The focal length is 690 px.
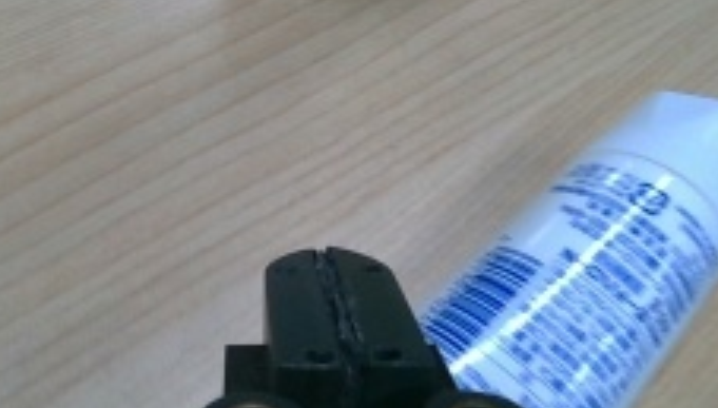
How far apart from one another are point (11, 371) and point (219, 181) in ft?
0.229

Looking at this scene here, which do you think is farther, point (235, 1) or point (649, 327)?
point (235, 1)

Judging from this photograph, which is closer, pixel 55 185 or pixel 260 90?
pixel 55 185

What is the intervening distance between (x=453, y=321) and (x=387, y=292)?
4.7cm

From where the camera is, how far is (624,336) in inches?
5.35

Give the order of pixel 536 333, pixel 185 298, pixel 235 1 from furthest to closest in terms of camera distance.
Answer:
pixel 235 1
pixel 185 298
pixel 536 333

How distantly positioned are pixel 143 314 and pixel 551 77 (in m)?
0.138

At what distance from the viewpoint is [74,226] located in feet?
0.536

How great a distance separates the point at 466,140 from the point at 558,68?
0.140 feet

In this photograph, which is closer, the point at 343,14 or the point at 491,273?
the point at 491,273

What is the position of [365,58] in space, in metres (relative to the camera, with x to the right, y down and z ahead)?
(0.001, -0.042, 0.210)

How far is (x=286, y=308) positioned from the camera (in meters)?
0.088

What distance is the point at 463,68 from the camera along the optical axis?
8.43 inches

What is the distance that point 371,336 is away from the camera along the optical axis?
0.082 m

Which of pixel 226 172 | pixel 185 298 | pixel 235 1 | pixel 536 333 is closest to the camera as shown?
pixel 536 333

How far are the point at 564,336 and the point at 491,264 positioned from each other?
0.021 m

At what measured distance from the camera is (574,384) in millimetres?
129

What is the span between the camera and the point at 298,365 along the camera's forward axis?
76 millimetres

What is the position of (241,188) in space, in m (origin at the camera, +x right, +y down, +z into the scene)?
(-0.031, -0.004, 0.178)

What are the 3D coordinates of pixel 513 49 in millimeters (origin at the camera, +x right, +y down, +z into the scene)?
(45, -46, 222)

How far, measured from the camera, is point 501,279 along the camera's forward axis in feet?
0.461

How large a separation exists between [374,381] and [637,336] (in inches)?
3.10

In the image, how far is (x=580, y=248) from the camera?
0.143 metres
